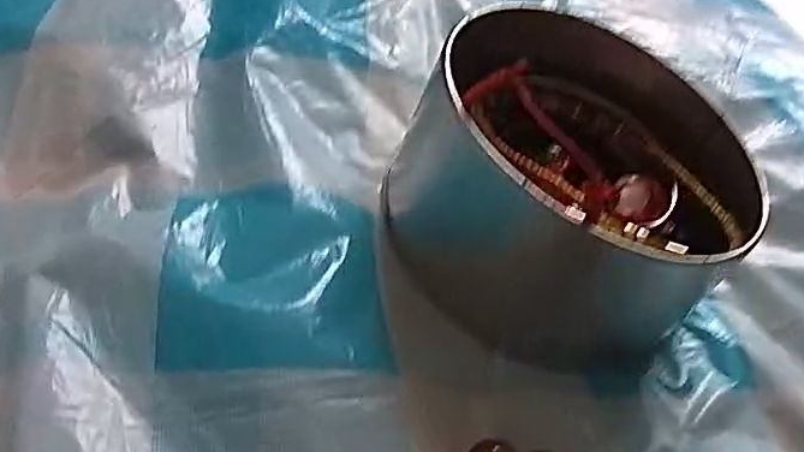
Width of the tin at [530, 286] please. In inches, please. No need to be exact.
approximately 3 inches

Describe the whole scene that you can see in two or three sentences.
A round, silver-grey metal container stands on a surface covered with shiny, wrinkled clear plastic over a blue and whitish pattern. Inside the container are some tangled, string-like items in red and yellowish colours, along with a small round shiny piece. A small part of a brownish object shows at the bottom edge of the view.

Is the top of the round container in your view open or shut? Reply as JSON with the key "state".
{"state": "open"}

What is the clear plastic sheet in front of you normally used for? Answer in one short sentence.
It is normally used to cover and protect a surface from dirt and spills.

